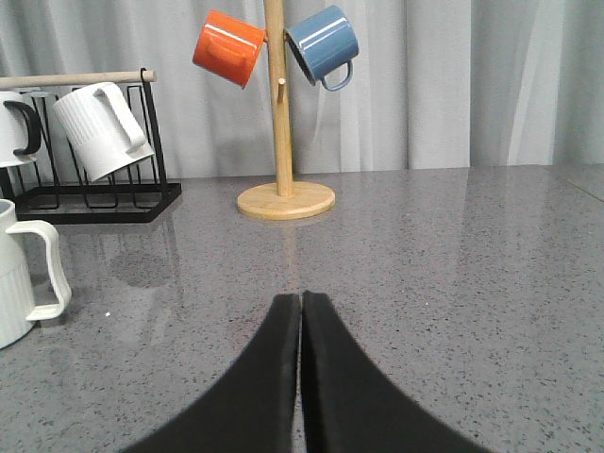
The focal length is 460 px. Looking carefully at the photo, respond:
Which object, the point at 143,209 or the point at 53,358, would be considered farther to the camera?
the point at 143,209

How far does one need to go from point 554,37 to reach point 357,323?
563 millimetres

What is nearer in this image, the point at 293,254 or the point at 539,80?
the point at 293,254

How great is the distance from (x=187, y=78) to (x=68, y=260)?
1.250 ft

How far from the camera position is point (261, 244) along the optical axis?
50.2cm

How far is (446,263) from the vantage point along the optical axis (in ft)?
1.45

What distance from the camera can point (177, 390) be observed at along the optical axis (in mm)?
291

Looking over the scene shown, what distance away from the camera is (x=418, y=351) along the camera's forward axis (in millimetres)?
319

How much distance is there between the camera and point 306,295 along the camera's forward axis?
0.11 m

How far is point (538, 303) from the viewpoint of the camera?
36.9cm

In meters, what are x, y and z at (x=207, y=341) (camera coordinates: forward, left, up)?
(0.337, 0.066, -0.091)

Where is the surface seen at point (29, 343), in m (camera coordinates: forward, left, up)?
(0.344, 0.198, -0.094)

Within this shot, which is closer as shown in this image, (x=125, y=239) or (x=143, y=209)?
(x=125, y=239)

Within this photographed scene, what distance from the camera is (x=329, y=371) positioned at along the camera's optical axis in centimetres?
7.8

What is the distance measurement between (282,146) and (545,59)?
41.0 centimetres

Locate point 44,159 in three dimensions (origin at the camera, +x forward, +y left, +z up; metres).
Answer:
(0.713, 0.387, 0.086)

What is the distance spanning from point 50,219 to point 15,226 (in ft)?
0.87

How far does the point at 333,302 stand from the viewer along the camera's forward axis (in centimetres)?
38.2

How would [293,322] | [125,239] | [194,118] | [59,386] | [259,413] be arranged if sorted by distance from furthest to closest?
[194,118], [125,239], [59,386], [293,322], [259,413]

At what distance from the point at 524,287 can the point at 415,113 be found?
0.40 meters

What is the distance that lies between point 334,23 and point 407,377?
1.363ft

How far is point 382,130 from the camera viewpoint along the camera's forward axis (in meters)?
0.76

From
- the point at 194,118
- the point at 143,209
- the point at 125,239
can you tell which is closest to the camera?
the point at 125,239
